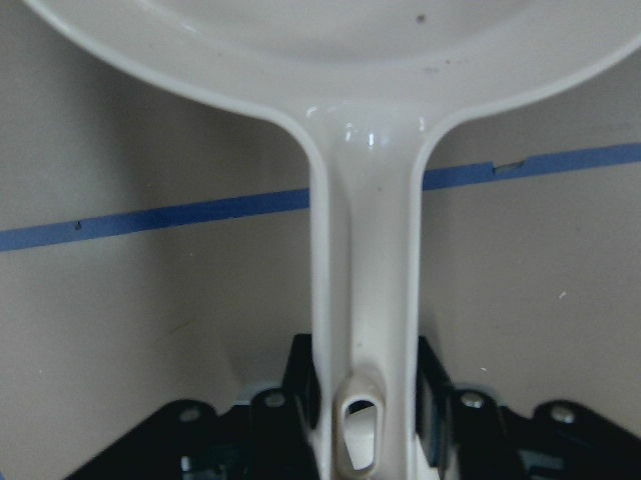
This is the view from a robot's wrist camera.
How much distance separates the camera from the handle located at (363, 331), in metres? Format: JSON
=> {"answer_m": 0.136}
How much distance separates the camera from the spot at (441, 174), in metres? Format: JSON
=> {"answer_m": 0.219}
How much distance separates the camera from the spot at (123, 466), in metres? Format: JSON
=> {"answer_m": 0.084}
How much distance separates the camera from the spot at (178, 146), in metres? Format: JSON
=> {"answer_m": 0.201}
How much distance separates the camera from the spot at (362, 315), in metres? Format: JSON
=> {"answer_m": 0.136}
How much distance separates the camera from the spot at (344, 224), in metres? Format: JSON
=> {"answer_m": 0.136}
